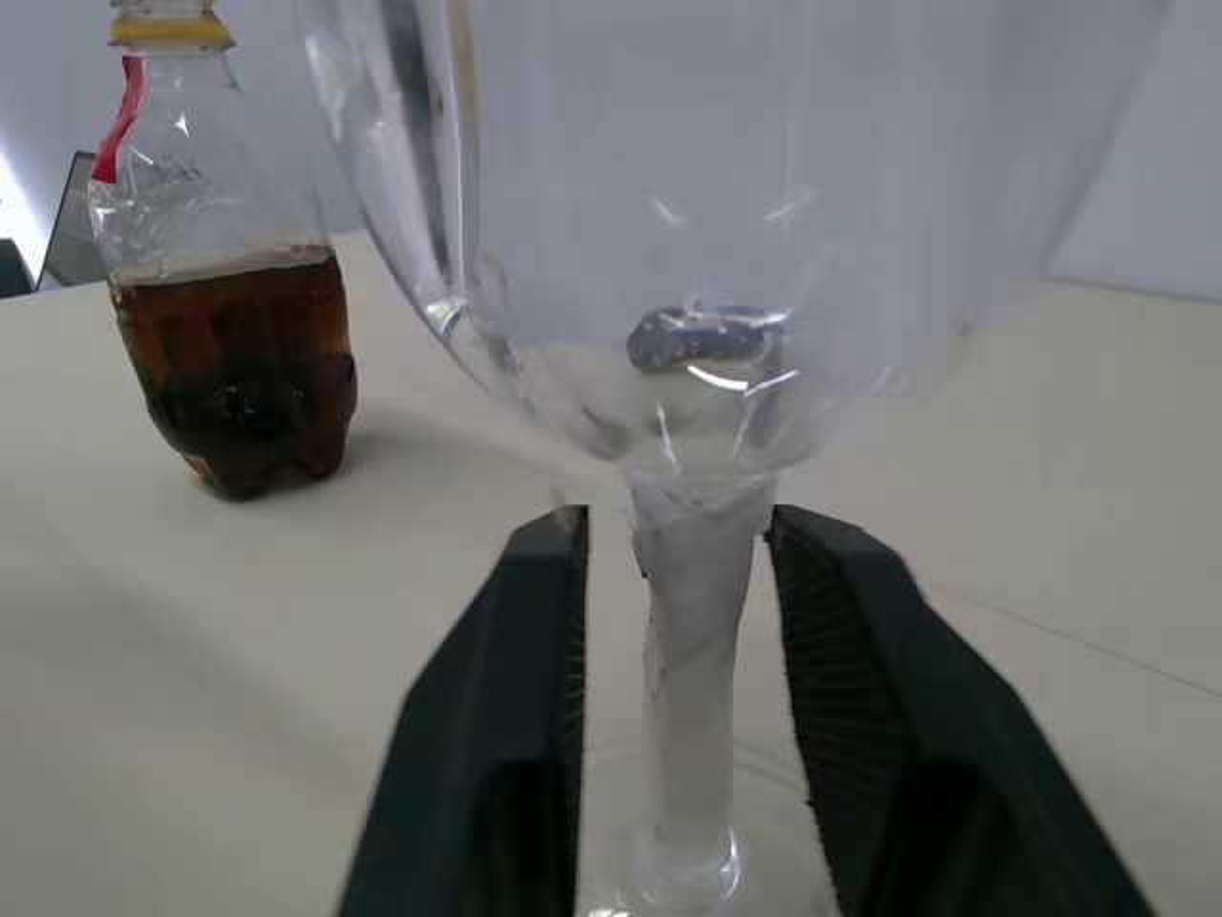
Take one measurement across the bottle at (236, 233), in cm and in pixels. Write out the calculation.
Physical size ~ 7.5 cm
Opposite edges: (107, 268), (319, 212)
Apparent size = sqrt((319 - 107)**2 + (268 - 212)**2) = 219 px
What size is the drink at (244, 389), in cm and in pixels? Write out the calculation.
Physical size ~ 8.4 cm
Opposite edges: (223, 265), (261, 489)
Apparent size = sqrt((261 - 223)**2 + (489 - 265)**2) = 227 px
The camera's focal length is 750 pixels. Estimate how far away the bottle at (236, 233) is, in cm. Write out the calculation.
Distance = focal length * physical size / apparent size = 750 * 7.5 / 219 = 25.7 cm
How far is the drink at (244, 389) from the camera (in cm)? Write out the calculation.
Distance = focal length * physical size / apparent size = 750 * 8.4 / 227 = 27.8 cm
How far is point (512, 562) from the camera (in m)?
0.081
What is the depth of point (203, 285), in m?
0.257
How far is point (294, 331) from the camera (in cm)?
27.6
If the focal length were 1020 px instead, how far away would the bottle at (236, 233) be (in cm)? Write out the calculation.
Distance = focal length * physical size / apparent size = 1020 * 7.5 / 219 = 34.9 cm
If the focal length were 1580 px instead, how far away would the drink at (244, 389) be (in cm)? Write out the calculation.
Distance = focal length * physical size / apparent size = 1580 * 8.4 / 227 = 58.5 cm
